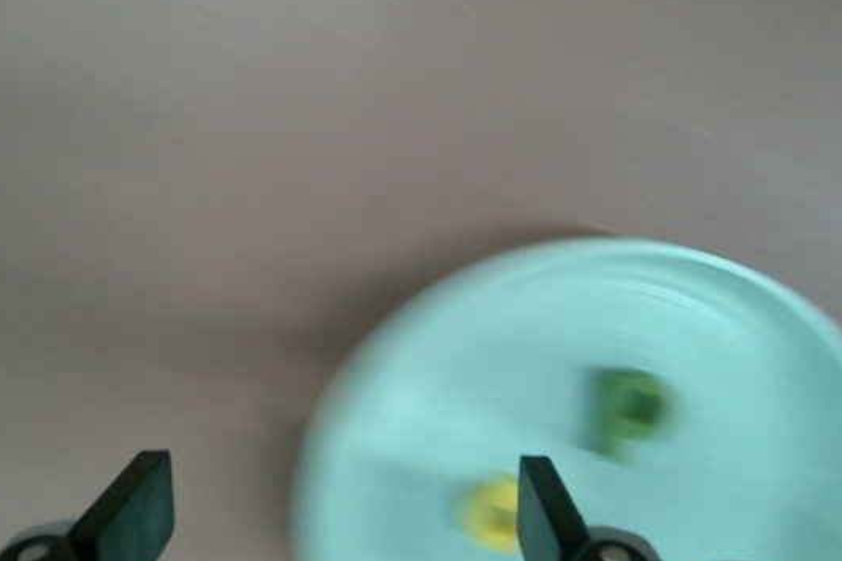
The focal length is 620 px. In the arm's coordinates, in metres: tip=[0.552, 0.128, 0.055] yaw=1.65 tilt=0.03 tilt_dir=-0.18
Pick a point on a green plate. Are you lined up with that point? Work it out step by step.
Green plate: pixel (766, 341)
Going straight down, the gripper lands at: (358, 410)
Gap right in the picture ≈ 0.140 m
Gap up in the picture ≈ 0.020 m
Picture right, in the arm's axes = (cos(yaw), sin(yaw)) = (cos(1.65), sin(1.65)) = (-0.079, 0.997)
Picture up, in the arm's axes = (-sin(yaw), cos(yaw)) = (-0.997, -0.079)
Move = gap right * picture right + gap up * picture up = 0.140 * (-0.079, 0.997) + 0.020 * (-0.997, -0.079) = (-0.031, 0.138) m
Goal = tip + move = (0.552, 0.128) + (-0.031, 0.138) = (0.521, 0.266) m
Distance to move = sqrt((-0.031)^2 + 0.138^2) = 0.141 m
Lined up (within 0.02 m)? 0.141 >= 0.02, so no
